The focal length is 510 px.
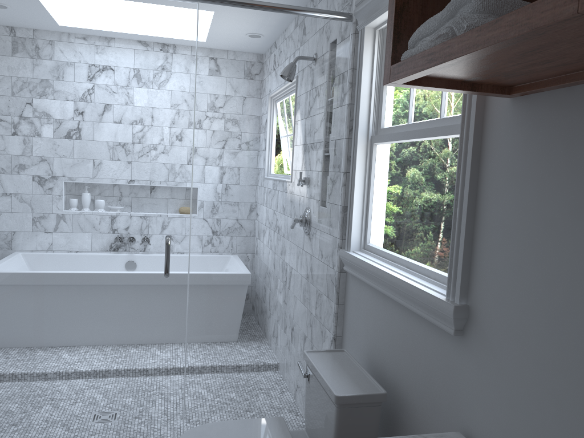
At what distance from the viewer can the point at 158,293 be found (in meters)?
5.24

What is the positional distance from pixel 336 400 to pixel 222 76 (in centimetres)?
616

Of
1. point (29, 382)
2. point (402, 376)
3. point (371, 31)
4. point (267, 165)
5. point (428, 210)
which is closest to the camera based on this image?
point (402, 376)

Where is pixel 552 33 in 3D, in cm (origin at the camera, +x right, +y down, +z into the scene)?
(41, -29, 80)

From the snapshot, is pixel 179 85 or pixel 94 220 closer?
pixel 94 220

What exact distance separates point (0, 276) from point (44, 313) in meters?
0.56

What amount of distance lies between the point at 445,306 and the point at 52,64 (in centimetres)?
653

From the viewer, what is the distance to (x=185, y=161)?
21.5 ft

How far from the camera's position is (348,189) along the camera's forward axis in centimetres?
243

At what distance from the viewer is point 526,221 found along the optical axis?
1240mm

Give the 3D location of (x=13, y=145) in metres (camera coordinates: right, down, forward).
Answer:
(-3.34, -0.88, 6.07)

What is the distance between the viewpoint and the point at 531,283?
1.22 metres

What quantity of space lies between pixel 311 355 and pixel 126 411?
8.81ft

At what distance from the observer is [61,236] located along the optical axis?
583 cm

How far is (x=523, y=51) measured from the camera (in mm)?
915

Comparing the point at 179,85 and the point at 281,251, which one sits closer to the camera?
the point at 281,251

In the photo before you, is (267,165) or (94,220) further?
(267,165)

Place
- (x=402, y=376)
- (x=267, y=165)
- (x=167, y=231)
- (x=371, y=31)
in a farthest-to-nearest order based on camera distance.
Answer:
(x=267, y=165) → (x=167, y=231) → (x=371, y=31) → (x=402, y=376)

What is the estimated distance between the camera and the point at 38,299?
495cm

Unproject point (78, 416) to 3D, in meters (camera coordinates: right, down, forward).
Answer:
(-1.71, 1.58, 4.05)

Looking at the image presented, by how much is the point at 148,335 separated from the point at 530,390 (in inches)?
176

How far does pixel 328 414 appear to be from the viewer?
6.06 ft

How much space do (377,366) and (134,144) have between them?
17.0 feet
